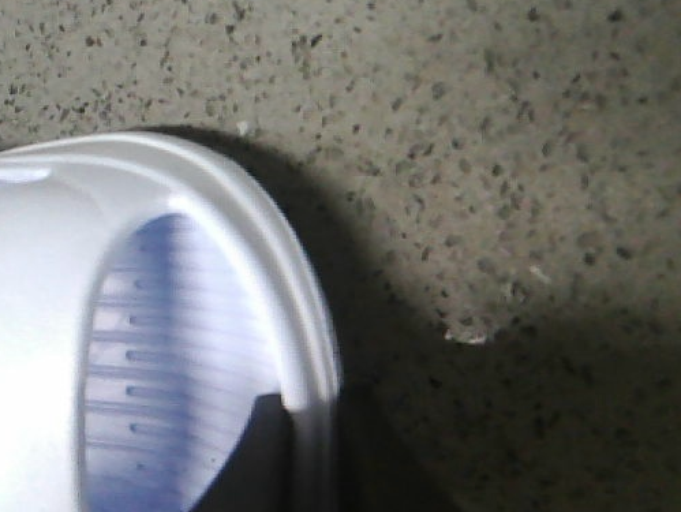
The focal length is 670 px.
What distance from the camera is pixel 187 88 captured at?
0.16m

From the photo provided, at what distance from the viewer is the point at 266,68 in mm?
150

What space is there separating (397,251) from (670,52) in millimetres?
59

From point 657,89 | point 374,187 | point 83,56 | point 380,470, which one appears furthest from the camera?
point 83,56

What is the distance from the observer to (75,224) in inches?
5.06

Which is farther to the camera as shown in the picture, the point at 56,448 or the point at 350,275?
the point at 350,275

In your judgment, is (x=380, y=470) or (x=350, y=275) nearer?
(x=380, y=470)

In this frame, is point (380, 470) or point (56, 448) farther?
point (56, 448)

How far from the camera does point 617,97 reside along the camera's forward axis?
0.12 meters

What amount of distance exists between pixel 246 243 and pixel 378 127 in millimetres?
40

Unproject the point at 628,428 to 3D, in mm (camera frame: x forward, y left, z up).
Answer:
(119, -50, -30)

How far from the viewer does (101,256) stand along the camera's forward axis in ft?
0.41

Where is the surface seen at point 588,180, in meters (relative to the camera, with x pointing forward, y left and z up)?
(0.121, -0.044, 0.013)

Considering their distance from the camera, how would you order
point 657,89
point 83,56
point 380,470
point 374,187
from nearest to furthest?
point 380,470 → point 657,89 → point 374,187 → point 83,56

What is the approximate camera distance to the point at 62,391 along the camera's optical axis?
0.385 feet

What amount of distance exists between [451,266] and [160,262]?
0.06 meters

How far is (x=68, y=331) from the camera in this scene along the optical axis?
0.12m

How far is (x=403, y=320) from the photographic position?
137 mm

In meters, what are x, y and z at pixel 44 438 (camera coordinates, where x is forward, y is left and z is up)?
(0.118, 0.053, -0.033)

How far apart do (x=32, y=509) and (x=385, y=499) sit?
7.5 centimetres

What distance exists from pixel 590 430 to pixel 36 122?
6.25 inches

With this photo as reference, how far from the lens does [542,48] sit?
4.87 inches

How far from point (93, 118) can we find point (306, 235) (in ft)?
0.23
